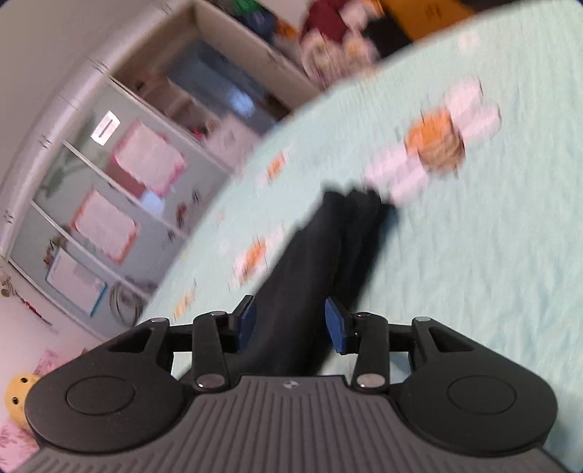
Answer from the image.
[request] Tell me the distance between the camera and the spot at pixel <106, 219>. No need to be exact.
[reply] Estimated at 1.9 meters.
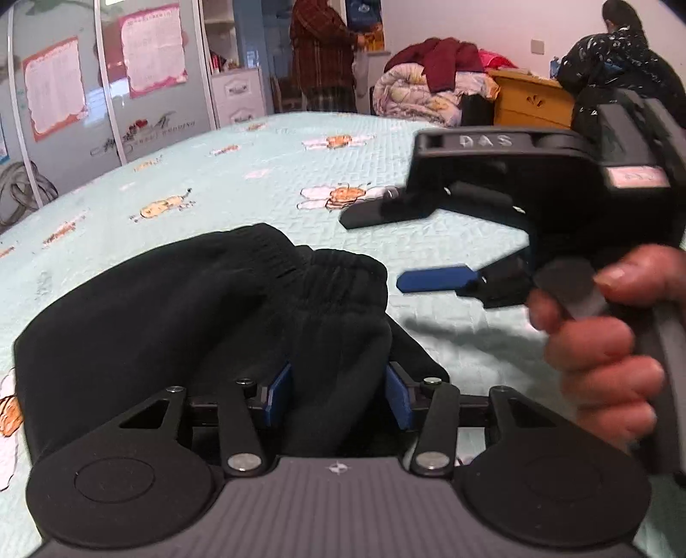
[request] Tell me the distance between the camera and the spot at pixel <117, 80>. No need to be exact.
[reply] Estimated at 1.3 meters.
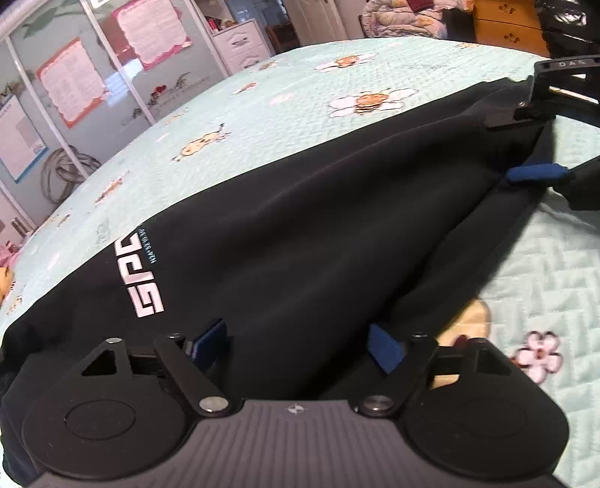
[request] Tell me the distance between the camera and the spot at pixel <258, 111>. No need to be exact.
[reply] Estimated at 0.5 meters.
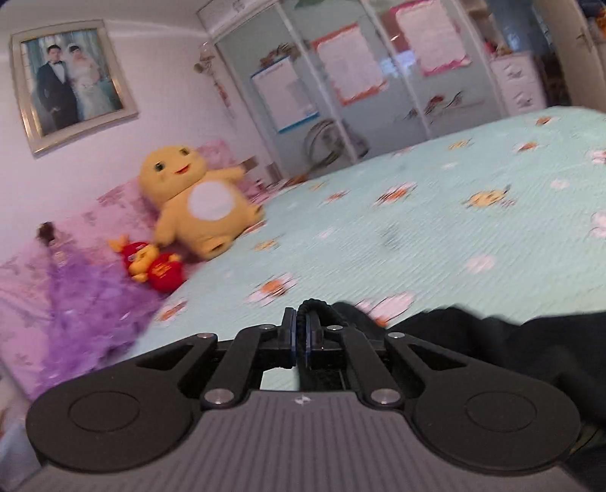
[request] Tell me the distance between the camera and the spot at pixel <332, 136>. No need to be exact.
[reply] Estimated at 2.2 meters.
